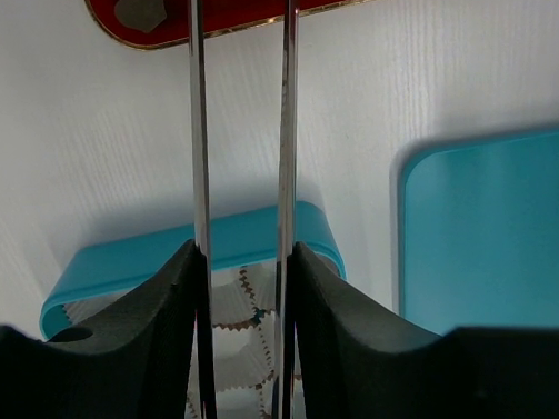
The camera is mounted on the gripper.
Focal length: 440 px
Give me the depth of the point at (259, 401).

roughly 32.9 cm

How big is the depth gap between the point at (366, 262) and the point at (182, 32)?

roughly 9.1 cm

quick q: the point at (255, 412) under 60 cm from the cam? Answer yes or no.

yes

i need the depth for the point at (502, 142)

roughly 28.1 cm

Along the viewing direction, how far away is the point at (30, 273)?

roughly 29.8 cm

